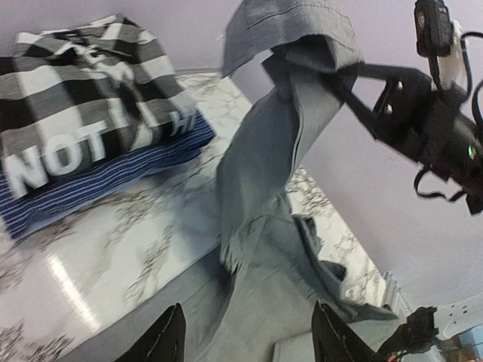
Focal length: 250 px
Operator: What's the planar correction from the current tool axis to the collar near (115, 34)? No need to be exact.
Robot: Shift 7 in to the left and 6 in up.
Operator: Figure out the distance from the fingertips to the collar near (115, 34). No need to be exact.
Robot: Around 14 in, I'd say.
